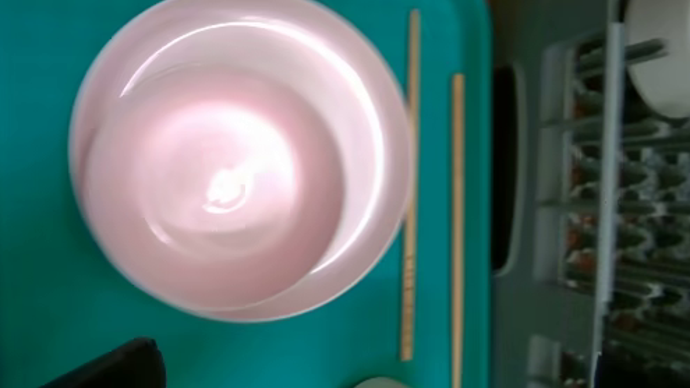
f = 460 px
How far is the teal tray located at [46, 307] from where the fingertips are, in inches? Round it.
Roughly 9 inches
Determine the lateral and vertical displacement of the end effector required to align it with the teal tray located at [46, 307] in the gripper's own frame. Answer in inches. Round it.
7 inches left, then 3 inches down
